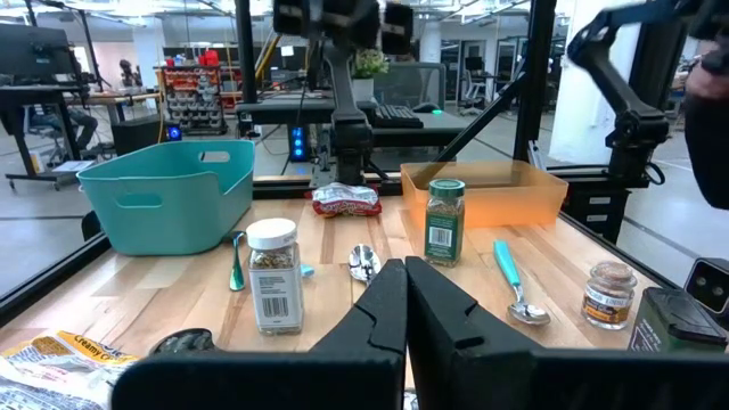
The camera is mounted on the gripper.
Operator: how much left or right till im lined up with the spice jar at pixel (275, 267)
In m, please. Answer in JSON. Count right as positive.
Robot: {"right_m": -0.095}
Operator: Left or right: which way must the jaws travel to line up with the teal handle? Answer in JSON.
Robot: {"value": "right"}
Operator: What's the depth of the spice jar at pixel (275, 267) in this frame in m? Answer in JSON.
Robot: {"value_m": 0.334}
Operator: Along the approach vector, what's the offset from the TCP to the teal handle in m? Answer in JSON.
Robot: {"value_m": 0.341}
